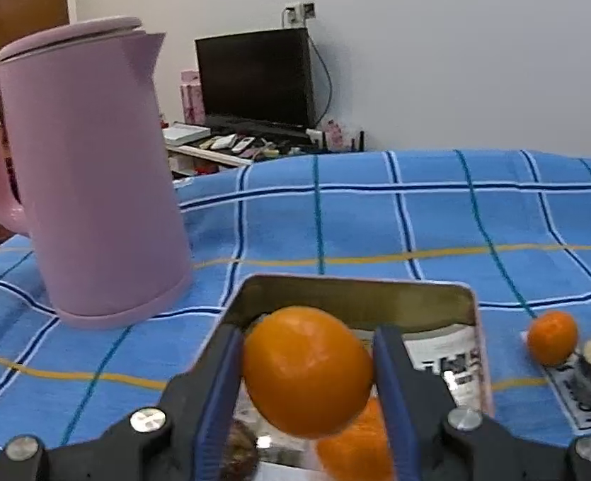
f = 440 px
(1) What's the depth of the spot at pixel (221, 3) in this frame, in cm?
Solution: Around 206.5 centimetres.
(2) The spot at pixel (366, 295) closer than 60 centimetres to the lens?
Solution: Yes.
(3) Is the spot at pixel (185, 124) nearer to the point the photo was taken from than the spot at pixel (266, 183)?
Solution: No.
